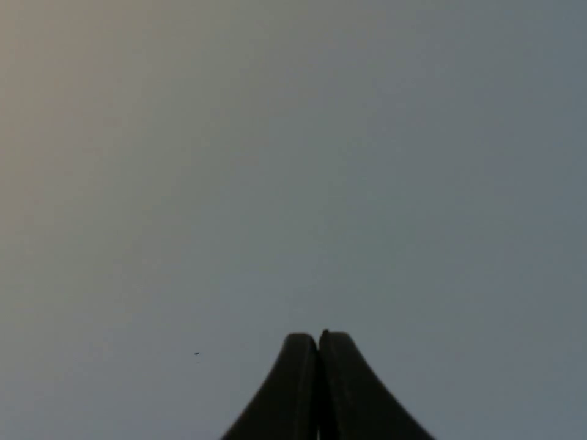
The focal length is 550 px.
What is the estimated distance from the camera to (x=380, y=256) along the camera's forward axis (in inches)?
15.92

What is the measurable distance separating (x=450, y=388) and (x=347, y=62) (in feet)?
0.82

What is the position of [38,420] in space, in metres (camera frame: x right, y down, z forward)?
(-0.200, 0.157, 0.437)

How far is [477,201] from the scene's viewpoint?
39.3 cm

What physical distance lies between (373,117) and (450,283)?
0.436 ft

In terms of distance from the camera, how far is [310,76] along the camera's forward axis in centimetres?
38.7

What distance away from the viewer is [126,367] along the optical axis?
427 millimetres

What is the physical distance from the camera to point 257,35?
1.270 feet

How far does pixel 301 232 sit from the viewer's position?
407 millimetres

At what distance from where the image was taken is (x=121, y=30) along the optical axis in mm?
392

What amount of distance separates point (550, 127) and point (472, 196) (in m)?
0.07

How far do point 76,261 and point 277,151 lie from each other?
0.570ft

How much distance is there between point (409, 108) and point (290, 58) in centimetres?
9.0

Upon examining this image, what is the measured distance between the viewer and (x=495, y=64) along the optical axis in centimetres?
37.8

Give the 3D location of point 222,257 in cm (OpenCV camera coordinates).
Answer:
(-5.3, 2.8, 41.3)

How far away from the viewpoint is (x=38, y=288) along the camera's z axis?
0.42 meters

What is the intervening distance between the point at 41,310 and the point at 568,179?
0.40 meters

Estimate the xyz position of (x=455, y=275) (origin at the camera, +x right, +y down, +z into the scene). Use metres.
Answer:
(0.118, 0.040, 0.402)
